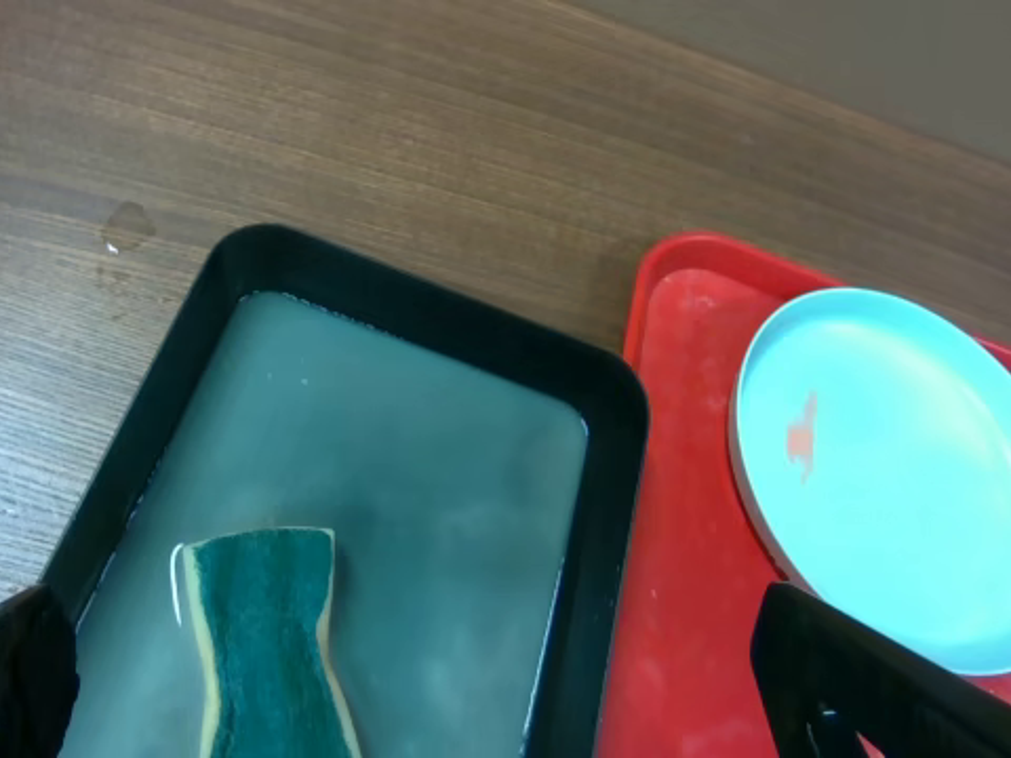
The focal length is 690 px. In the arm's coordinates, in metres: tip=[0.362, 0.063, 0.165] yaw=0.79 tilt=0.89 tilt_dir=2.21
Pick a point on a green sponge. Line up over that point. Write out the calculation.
Green sponge: at (266, 630)
Going straight down, the gripper lands at: (322, 657)
Offset right in the image ≈ -0.020 m
Offset up in the image ≈ 0.007 m
Image right, in the arm's axes = (cos(yaw), sin(yaw)) = (cos(0.79), sin(0.79)) = (0.704, 0.710)
Image up, in the arm's axes = (-sin(yaw), cos(yaw)) = (-0.710, 0.704)
Move = offset right × image right + offset up × image up = -0.020 × (0.704, 0.710) + 0.007 × (-0.710, 0.704) = (-0.019, -0.009) m
Goal = tip + move = (0.362, 0.063) + (-0.019, -0.009) = (0.343, 0.054) m
Length of the move = √((-0.019)² + (-0.009)²) = 0.021 m
Lined up before moving (within 0.02 m)? 0.021 ≥ 0.02, so no
